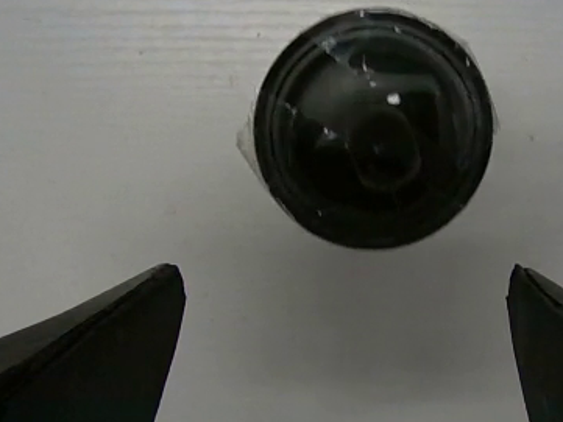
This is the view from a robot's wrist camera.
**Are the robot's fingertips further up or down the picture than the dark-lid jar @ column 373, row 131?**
down

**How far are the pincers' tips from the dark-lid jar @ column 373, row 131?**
~47 mm

